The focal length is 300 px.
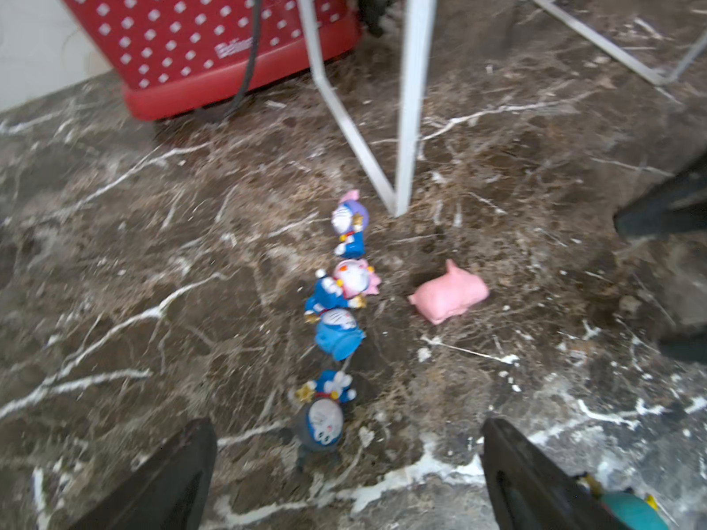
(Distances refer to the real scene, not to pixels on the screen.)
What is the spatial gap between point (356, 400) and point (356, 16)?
0.372 m

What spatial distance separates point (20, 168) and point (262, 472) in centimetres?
42.6

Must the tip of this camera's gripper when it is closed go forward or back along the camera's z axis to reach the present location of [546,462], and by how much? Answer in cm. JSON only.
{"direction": "back", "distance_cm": 2.1}

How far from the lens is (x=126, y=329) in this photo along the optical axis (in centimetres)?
23.8

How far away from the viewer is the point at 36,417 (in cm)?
21.5

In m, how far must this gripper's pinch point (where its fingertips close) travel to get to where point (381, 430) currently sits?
0.111

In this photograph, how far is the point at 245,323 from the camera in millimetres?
231

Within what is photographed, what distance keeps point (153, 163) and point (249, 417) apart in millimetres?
272

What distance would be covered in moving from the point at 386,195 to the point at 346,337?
13.1 cm

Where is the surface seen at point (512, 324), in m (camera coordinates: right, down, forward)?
(0.112, 0.040, 0.212)

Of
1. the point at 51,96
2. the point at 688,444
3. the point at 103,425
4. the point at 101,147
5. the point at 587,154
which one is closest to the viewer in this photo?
the point at 688,444

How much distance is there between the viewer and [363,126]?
307 mm

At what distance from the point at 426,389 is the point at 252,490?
4.95 inches

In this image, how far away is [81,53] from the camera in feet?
1.319

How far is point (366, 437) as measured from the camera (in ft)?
0.627

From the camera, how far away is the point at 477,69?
0.327 meters

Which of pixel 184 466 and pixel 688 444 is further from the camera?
pixel 688 444

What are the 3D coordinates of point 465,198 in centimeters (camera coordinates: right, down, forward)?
(9.6, -5.3, 25.8)

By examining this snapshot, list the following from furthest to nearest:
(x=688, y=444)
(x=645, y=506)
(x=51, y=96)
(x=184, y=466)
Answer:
(x=51, y=96) → (x=688, y=444) → (x=645, y=506) → (x=184, y=466)

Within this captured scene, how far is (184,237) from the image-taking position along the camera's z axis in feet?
0.888

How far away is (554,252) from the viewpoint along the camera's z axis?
0.759 ft

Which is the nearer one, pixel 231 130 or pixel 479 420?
pixel 479 420

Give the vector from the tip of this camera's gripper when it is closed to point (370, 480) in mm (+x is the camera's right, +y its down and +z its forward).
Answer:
(12, 73, 86)

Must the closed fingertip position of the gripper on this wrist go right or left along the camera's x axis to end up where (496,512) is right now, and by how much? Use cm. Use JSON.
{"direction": "right", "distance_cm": 4.3}

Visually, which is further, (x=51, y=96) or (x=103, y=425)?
(x=51, y=96)

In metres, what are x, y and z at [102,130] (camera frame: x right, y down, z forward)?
(-0.301, -0.151, 0.347)

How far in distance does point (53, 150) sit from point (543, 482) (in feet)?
1.680
